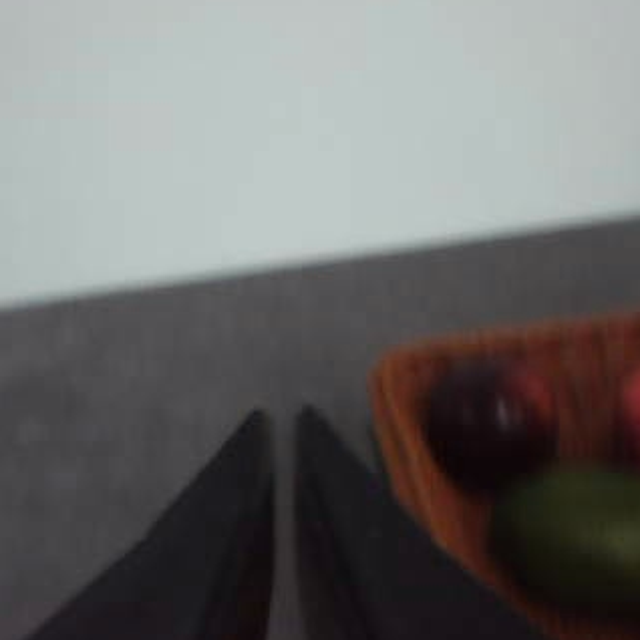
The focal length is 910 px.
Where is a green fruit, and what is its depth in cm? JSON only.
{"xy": [598, 538], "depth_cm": 34.5}
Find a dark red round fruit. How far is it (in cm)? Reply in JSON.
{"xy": [492, 415], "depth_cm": 42.4}
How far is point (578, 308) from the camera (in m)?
0.638
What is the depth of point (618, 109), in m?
0.755
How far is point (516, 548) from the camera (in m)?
0.365
